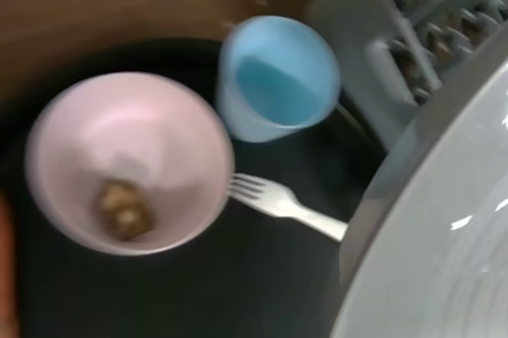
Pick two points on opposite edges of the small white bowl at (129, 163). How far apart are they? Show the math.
True size ≈ 12.1 cm
Edges: (129, 73), (129, 255)
Size in pixels = 255 − 73 = 182 px
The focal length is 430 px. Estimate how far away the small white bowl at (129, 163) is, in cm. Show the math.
Depth = focal length × true size / size in pixels = 430 × 12.1 / 182 = 28.6 cm
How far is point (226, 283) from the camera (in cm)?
34.1
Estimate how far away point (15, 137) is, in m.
0.289
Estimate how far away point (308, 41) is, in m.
0.301
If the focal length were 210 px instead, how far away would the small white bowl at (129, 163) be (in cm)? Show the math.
Depth = focal length × true size / size in pixels = 210 × 12.1 / 182 = 14.0 cm
